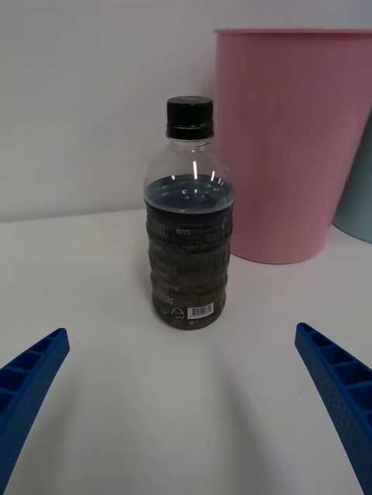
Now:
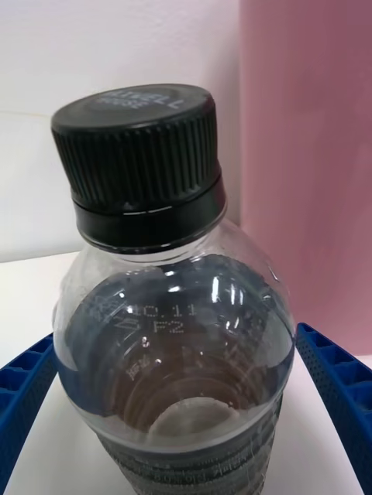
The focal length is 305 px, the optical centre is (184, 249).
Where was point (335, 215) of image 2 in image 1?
[261, 168]
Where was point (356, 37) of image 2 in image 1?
[264, 87]
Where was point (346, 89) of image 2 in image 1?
[262, 107]
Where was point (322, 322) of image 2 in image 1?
[258, 237]
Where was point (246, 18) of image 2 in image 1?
[220, 73]
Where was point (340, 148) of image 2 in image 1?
[261, 133]
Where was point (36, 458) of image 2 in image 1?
[92, 306]
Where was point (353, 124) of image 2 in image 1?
[266, 123]
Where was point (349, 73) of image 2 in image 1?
[262, 100]
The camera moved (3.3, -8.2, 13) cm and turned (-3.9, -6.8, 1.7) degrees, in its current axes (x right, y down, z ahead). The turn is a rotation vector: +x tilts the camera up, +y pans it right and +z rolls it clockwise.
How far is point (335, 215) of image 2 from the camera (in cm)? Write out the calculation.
Same point in image 1: (261, 168)
Lens distortion: small
Without the rotation = (261, 168) rotated by (3.9, 6.8, -1.7) degrees = (300, 139)
Parallax in y = 139 - 215 = -76 px
Pixels from centre = 139 - 249 = -110 px
Depth = (focal length * move down - pixels from centre * move ahead) / parallax = (305 * (-8.2) - (-110) * 13) / (-76) = (-2501 - (-1430)) / (-76) = -1071 / (-76) = 14.1 cm
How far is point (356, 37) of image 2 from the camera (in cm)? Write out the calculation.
Same point in image 1: (264, 87)
Lens distortion: small
Without the rotation = (264, 87) rotated by (3.9, 6.8, -1.7) degrees = (303, 49)
Parallax in x = 303 - 356 = -53 px
Pixels from centre = 303 - 184 = 119 px
Depth = (focal length * move right - pixels from centre * move ahead) / parallax = (305 * 3.3 - 119 * 13) / (-53) = (1006.5 - 1547) / (-53) = -540.5 / (-53) = 10.2 cm
